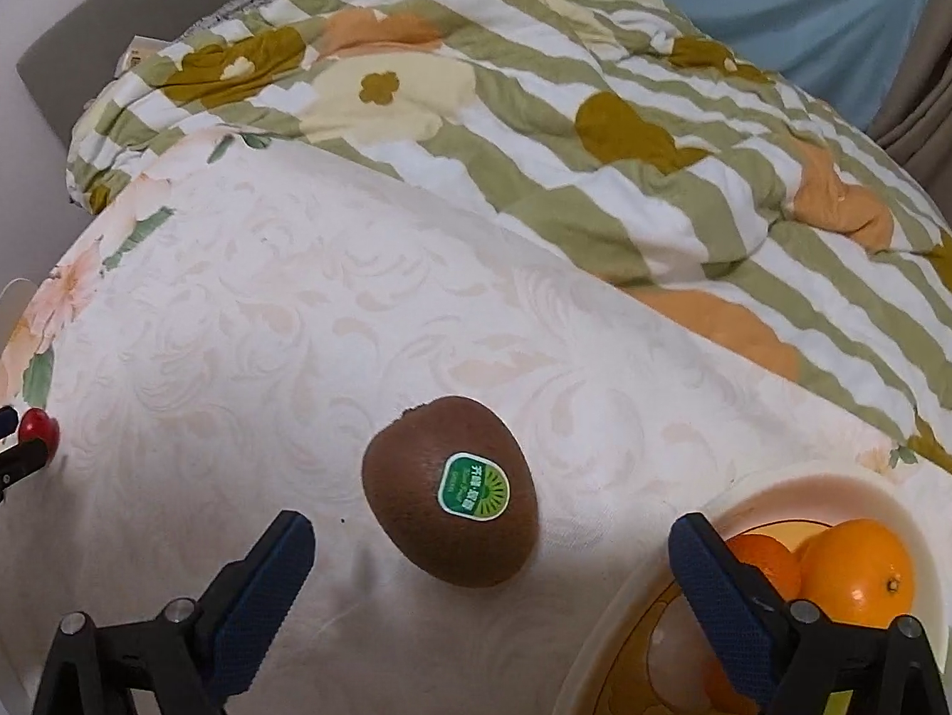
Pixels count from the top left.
(1) Would the brown kiwi go between two walls 100 mm apart? Format: JSON
Solution: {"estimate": true}
(2) For the striped floral quilt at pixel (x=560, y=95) and the brown kiwi, which is farther from the camera? Format: JSON
Solution: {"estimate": "striped floral quilt"}
